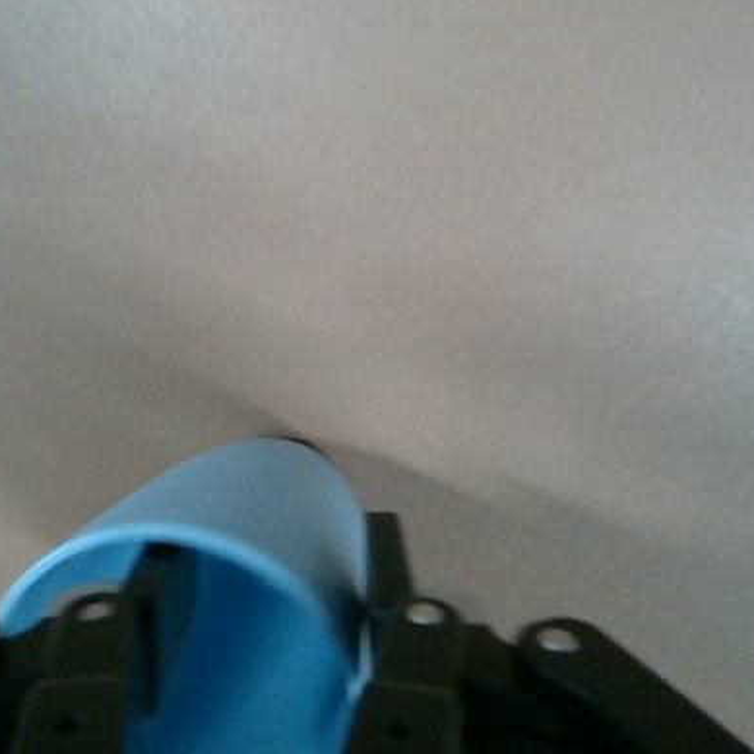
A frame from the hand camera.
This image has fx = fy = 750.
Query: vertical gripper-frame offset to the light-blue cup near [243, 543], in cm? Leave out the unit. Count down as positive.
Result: -2
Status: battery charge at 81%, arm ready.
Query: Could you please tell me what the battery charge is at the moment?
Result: 81%
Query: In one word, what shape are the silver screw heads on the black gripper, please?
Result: Round
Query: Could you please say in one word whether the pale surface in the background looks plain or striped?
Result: Plain
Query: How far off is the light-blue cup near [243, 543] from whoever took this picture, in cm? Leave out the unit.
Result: 14
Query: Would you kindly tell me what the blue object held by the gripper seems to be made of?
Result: Smooth plastic, it seems
